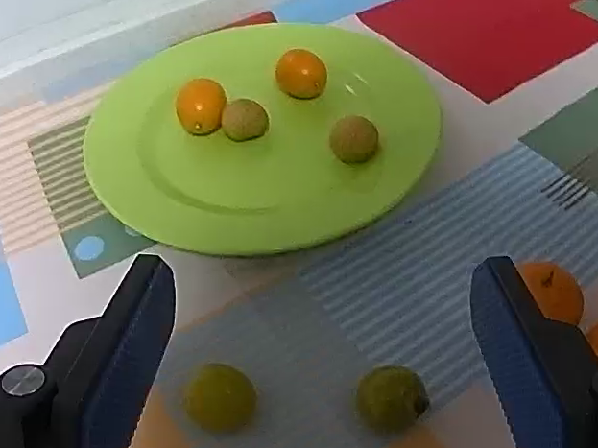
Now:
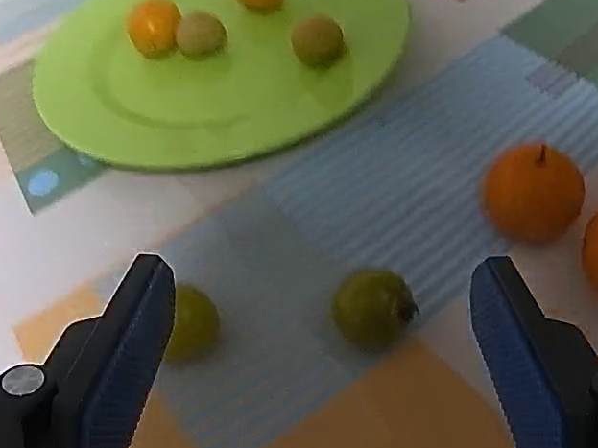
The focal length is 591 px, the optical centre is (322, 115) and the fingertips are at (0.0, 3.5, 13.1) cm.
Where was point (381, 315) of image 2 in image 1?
[398, 407]
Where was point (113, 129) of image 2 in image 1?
[158, 204]
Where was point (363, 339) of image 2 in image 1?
[381, 425]
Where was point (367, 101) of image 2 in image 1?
[395, 204]
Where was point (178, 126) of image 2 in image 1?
[219, 209]
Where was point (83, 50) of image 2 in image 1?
[132, 121]
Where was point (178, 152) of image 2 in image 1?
[218, 235]
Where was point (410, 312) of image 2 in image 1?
[423, 406]
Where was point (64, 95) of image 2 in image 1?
[113, 164]
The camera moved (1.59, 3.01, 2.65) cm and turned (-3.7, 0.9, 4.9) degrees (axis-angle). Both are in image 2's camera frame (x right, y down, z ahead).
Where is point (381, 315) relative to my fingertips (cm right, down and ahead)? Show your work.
Same point in image 1: (398, 407)
Lens distortion: too large to triangulate
Depth ≈ 18.5 cm
Right of the camera ≈ 1.9 cm
Down from the camera ≈ 6.6 cm
Offset = (right, down, depth) - fingertips = (1.9, 6.6, 18.5) - (0.0, 3.5, 13.1) = (1.9, 3.1, 5.4) cm
Between the fingers? no
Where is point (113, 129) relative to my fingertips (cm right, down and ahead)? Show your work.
Same point in image 1: (158, 204)
Lens distortion: too large to triangulate
Depth ≈ 27.8 cm
Right of the camera ≈ -10.3 cm
Down from the camera ≈ 0.6 cm
Offset = (right, down, depth) - fingertips = (-10.3, 0.6, 27.8) - (0.0, 3.5, 13.1) = (-10.3, -2.9, 14.7) cm
Between the fingers? no
